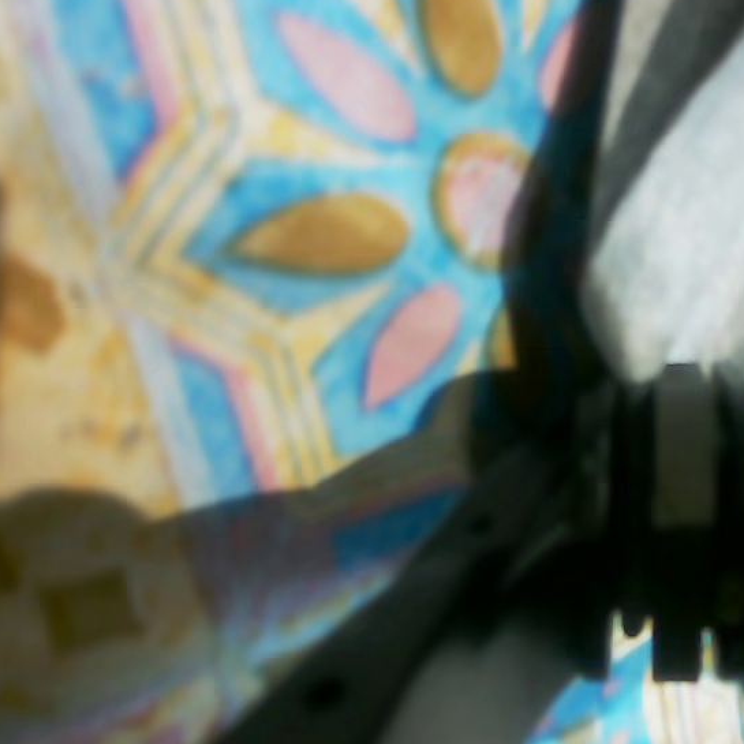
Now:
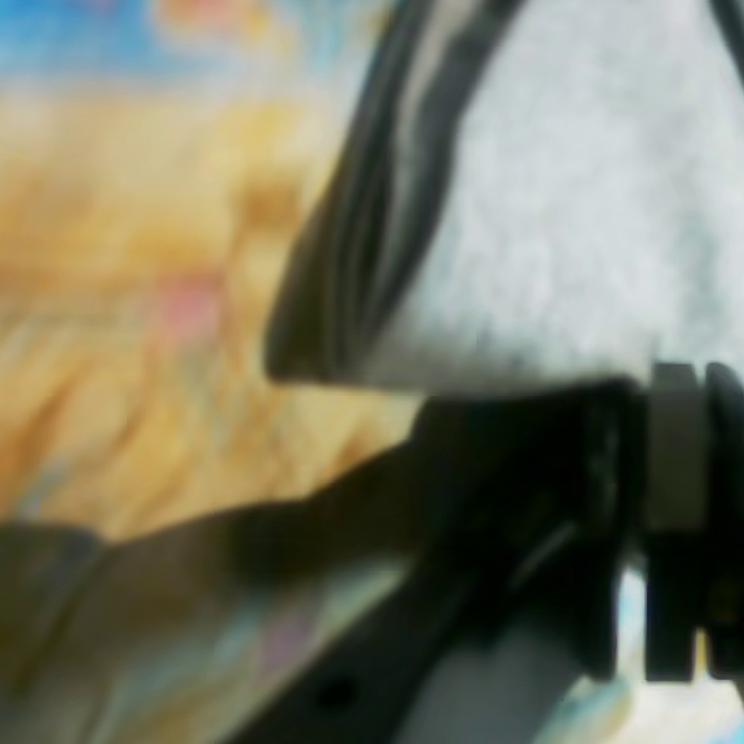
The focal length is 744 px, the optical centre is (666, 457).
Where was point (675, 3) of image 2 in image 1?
out of view
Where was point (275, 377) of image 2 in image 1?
moved
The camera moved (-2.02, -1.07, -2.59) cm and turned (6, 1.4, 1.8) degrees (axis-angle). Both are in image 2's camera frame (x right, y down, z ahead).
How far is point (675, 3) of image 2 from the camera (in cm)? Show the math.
Same point in image 1: out of view, so can't triangulate
Depth by eye ≈ 11.3 cm
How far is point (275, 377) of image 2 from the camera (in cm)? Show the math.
Same point in image 1: it moved, so can't triangulate
Depth by eye ≈ 9.4 cm
